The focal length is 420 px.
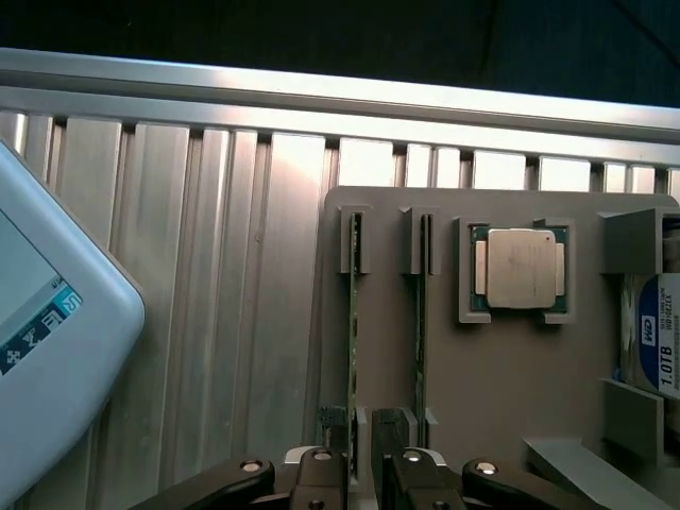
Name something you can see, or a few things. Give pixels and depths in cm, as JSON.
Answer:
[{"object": "square silver processor chip", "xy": [521, 268], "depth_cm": 22.5}, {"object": "grey holder tray", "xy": [500, 373], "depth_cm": 23.8}, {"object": "white pendant", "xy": [43, 351], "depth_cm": 20.2}, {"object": "hard drive", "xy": [660, 340], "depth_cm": 20.6}]

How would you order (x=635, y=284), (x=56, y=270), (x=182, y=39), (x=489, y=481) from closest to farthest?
(x=489, y=481) → (x=56, y=270) → (x=635, y=284) → (x=182, y=39)

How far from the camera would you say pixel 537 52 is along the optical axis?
1163mm

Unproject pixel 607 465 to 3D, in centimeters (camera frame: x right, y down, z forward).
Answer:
(13.7, 10.5, 21.1)

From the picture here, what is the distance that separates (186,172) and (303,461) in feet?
0.642

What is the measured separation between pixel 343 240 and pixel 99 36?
1.263 metres

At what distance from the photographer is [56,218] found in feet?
0.664

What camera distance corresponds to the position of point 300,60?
1138 millimetres

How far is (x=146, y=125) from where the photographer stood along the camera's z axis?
0.805 feet

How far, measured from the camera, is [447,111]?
25.0cm

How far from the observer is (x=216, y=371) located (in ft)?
0.792

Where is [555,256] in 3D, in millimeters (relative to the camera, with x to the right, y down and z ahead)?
(118, -2, 226)

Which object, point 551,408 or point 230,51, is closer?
point 551,408

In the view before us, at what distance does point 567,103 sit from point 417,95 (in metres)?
0.092

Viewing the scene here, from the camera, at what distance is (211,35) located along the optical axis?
113.4 centimetres

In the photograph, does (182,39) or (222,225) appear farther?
(182,39)

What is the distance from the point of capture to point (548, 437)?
0.781 feet

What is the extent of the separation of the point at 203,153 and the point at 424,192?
0.433 feet
